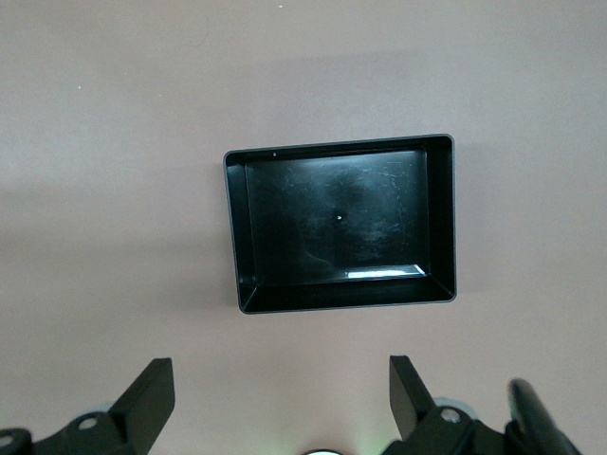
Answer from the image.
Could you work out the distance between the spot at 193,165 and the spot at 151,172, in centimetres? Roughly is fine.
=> approx. 8 centimeters
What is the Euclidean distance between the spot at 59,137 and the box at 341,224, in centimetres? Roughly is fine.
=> approx. 51 centimeters
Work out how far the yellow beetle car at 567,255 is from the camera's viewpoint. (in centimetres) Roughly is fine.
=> no yellow beetle car in view
